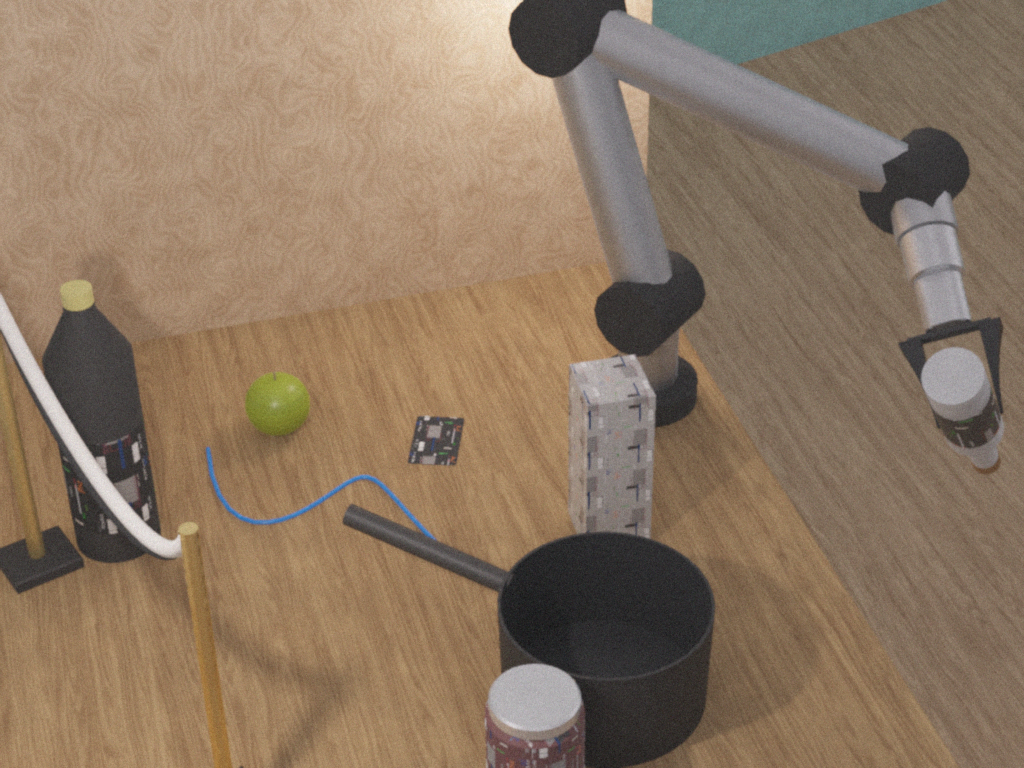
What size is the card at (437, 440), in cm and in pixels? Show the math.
Actual size ≈ 5.3 cm
Endpoints: (412, 439), (459, 441)
Size in the image = √((459 − 412)² + (441 − 439)²) = 47 px
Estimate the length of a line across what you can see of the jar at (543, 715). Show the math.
Actual size ≈ 8.4 cm
Endpoints: (485, 715), (584, 715)
Size in the image = 584 − 485 = 99 px
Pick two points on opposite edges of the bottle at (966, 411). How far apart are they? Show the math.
Actual size ≈ 5.8 cm
Endpoints: (938, 422), (995, 400)
Size in the image = √((995 − 938)² + (422 − 400)²) = 61 px
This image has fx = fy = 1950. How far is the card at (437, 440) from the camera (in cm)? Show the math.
Distance from the camera = focal length × actual size / size in the image = 1950 × 5.3 / 47 = 219.9 cm
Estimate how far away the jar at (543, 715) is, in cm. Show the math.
Distance from the camera = focal length × actual size / size in the image = 1950 × 8.4 / 99 = 165.5 cm
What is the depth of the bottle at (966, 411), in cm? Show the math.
Distance from the camera = focal length × actual size / size in the image = 1950 × 5.8 / 61 = 185.4 cm
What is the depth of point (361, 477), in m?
2.11
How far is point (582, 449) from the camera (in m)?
1.95
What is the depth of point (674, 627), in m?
1.89
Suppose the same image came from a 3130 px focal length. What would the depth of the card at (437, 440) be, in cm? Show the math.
Distance from the camera = focal length × actual size / size in the image = 3130 × 5.3 / 47 = 353.0 cm
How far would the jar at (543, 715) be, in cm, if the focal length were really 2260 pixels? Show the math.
Distance from the camera = focal length × actual size / size in the image = 2260 × 8.4 / 99 = 191.8 cm
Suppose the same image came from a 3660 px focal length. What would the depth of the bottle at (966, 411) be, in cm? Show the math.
Distance from the camera = focal length × actual size / size in the image = 3660 × 5.8 / 61 = 348.0 cm
